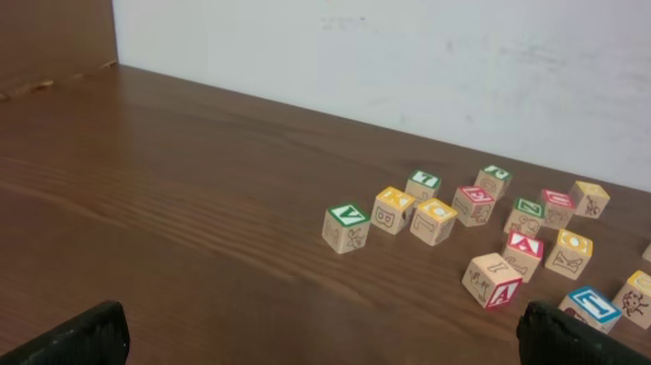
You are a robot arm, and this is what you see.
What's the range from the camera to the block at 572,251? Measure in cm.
37

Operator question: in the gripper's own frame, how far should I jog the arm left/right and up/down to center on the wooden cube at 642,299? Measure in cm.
26 right and 16 down

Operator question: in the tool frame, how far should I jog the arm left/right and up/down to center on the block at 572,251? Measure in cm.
23 right and 15 down

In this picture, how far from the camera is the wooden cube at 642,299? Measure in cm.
33

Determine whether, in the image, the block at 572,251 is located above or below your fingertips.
above

